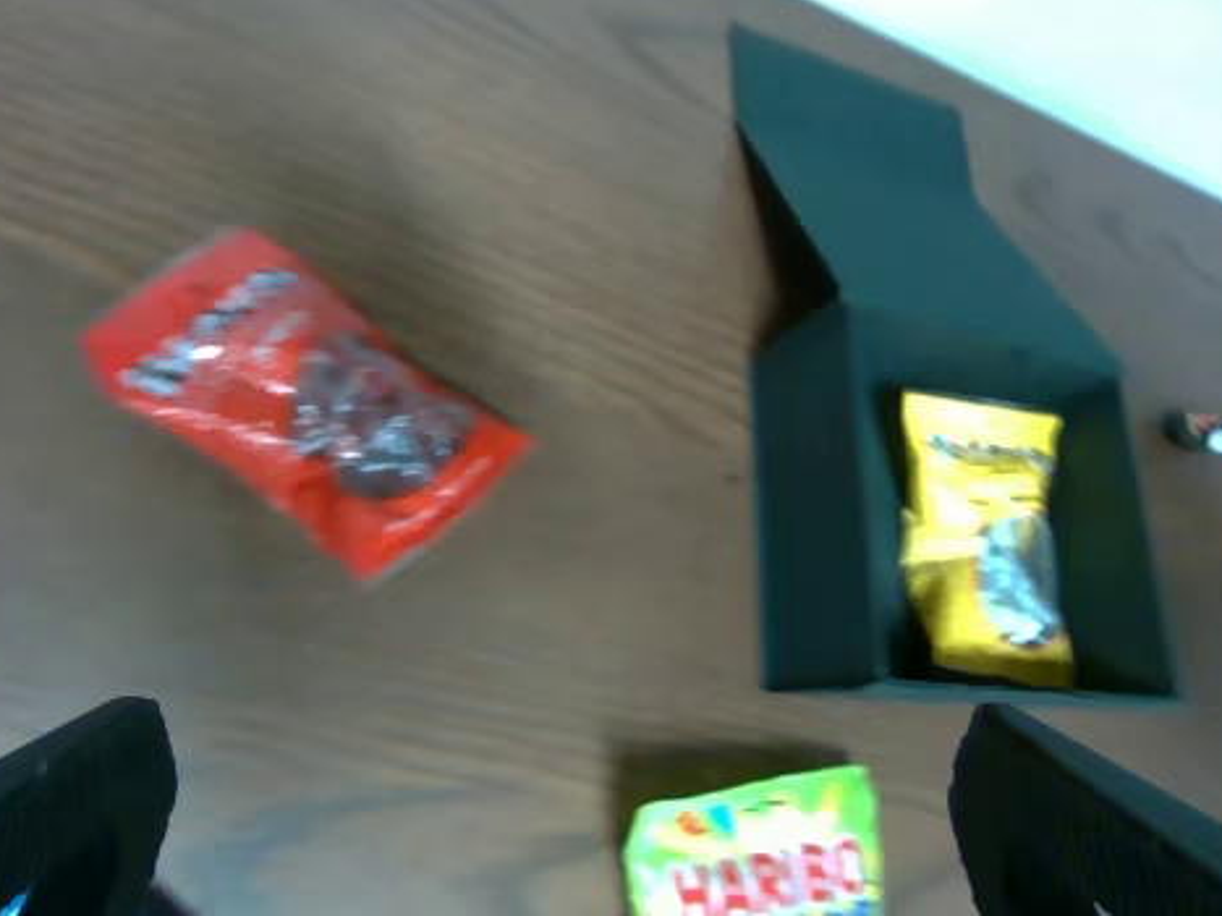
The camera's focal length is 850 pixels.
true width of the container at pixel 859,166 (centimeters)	20.5
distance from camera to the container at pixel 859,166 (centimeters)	53.9
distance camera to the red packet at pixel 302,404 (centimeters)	32.7
